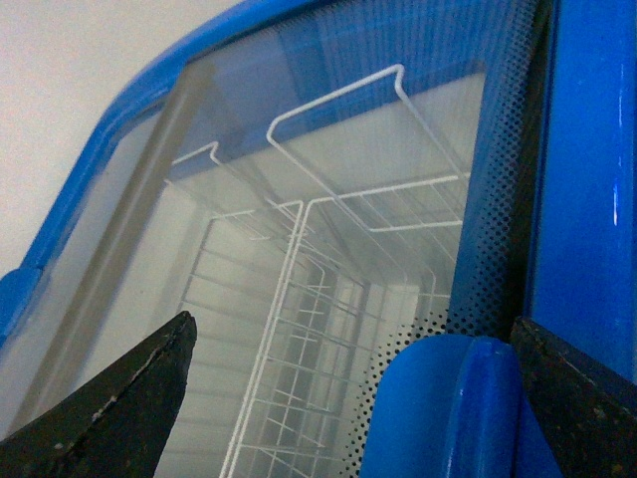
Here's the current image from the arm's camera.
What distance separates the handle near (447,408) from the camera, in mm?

99 mm

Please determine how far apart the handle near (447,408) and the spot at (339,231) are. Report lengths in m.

0.406 m

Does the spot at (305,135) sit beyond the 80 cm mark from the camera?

no

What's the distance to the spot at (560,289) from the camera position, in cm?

11.1 cm

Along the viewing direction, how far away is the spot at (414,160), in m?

0.325 m

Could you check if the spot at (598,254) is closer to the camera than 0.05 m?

no

